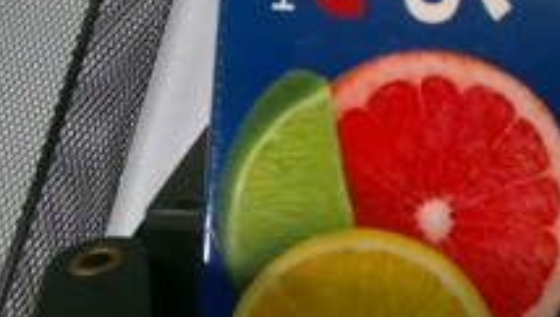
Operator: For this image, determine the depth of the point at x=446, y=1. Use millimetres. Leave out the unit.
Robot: 66
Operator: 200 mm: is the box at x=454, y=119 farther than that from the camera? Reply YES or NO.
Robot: NO
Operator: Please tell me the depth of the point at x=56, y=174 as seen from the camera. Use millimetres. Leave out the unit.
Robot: 202
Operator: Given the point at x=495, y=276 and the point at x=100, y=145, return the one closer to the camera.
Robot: point at x=495, y=276
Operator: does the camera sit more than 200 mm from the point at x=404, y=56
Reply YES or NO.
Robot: NO
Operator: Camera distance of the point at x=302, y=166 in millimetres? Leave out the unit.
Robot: 69
